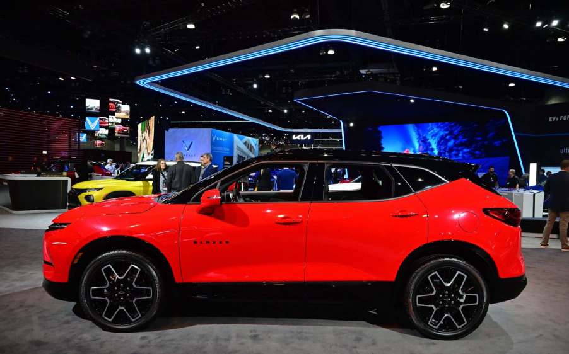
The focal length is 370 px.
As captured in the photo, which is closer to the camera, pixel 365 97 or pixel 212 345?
pixel 212 345

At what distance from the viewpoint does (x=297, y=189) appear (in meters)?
3.46

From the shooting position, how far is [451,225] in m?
3.08

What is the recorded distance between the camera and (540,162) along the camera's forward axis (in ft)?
51.8

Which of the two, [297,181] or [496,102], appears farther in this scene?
[496,102]

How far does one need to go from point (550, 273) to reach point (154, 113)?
24847 millimetres

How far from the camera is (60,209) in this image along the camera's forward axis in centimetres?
1115

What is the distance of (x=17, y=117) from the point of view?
60.2 feet

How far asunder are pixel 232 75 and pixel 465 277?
59.9 ft

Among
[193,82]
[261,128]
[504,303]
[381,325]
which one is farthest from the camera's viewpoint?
[261,128]

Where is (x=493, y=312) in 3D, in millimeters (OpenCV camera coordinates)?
(2210, 1437, 3881)

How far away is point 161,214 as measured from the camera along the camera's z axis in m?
3.18

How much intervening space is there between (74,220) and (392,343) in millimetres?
2941

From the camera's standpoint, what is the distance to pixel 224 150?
20.4 m

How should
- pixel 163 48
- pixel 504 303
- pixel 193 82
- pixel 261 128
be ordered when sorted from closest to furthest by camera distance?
1. pixel 504 303
2. pixel 163 48
3. pixel 193 82
4. pixel 261 128

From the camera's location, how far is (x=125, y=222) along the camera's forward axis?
3.15 m

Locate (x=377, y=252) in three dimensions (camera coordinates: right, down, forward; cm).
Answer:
(78, 63, 308)

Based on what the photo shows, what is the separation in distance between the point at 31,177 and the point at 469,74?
20538 mm

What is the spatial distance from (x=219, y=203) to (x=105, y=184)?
752 cm

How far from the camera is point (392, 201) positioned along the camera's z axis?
3.17 metres

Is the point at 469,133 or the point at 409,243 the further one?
the point at 469,133

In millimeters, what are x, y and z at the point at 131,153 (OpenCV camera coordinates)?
(-19291, -2983, 46312)

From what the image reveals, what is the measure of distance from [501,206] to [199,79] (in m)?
20.0
